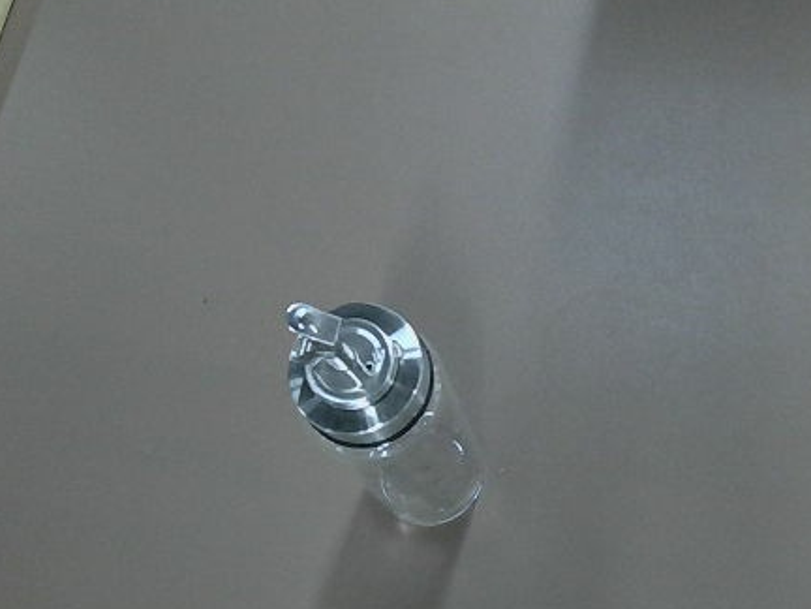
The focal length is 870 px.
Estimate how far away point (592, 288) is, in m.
0.489
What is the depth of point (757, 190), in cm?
49.4
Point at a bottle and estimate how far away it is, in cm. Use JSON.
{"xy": [368, 384], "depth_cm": 30.7}
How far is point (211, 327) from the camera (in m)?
0.507
